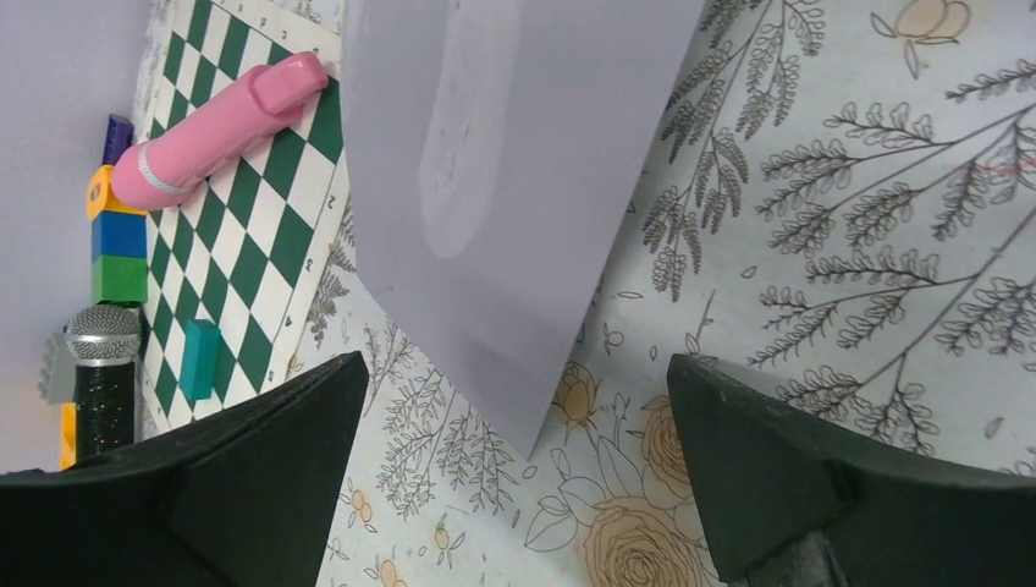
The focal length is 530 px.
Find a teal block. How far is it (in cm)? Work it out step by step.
Location: (203, 333)
Opposite edges: (194, 402), (204, 321)
Apparent span = √((204 - 194)² + (402 - 321)²) = 82 px
Physical span ≈ 5.6 cm
Depth = focal length · physical span / apparent span = 530 · 5.6 / 82 = 36.2 cm
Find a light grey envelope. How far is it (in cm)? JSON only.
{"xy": [505, 92], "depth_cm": 15.6}
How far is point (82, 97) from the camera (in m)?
0.477
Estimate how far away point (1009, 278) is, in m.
0.109
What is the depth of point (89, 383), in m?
0.418
